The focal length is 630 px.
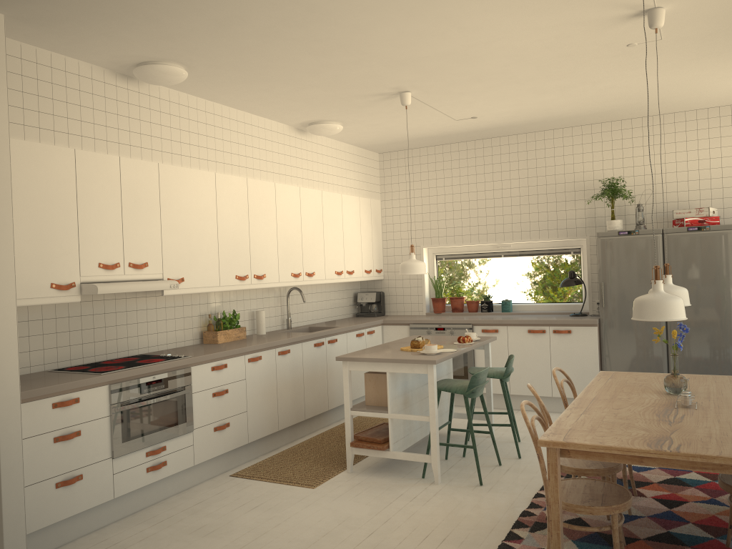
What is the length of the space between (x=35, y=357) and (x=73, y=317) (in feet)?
1.20

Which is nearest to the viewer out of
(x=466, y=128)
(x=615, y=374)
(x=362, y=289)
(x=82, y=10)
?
(x=82, y=10)

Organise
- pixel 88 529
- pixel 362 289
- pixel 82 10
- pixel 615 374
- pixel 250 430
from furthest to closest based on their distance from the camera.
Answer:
pixel 362 289
pixel 250 430
pixel 615 374
pixel 88 529
pixel 82 10

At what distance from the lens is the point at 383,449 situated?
450 cm

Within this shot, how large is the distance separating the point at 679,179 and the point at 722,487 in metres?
3.93

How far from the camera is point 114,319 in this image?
458cm

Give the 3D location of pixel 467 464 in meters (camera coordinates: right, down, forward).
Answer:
(0.76, 1.47, 4.78)

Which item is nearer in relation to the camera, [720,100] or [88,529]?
[88,529]

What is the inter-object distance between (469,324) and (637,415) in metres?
3.81

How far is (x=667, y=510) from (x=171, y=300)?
377 centimetres

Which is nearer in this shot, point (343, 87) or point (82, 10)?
point (82, 10)

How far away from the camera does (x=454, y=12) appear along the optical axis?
3509 millimetres

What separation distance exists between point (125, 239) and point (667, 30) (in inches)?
147

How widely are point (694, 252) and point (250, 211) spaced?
12.9 ft

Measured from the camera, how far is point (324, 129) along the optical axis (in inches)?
234

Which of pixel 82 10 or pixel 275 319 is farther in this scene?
pixel 275 319

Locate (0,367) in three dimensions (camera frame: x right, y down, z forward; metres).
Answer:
(-1.85, 0.49, 3.21)

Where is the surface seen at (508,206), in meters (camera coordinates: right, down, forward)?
(1.57, -0.69, 6.96)

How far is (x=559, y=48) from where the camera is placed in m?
4.17

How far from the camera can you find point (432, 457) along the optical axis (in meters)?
4.36

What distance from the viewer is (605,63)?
455cm

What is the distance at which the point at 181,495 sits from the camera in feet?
14.3

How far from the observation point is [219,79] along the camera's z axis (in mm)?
4538
